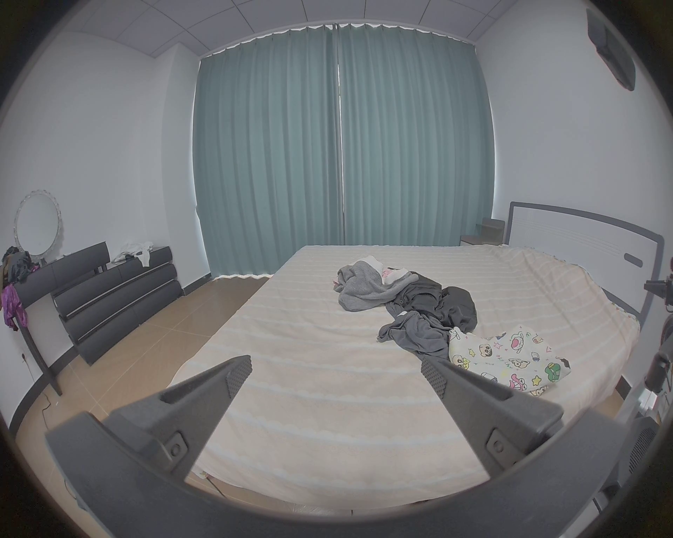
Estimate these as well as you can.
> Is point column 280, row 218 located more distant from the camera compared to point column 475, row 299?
Yes.
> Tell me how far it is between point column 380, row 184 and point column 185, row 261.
That's roughly 2.16 meters.
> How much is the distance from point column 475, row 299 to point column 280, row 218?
Approximately 1.74 meters.
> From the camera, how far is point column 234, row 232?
Roughly 1.83 meters.
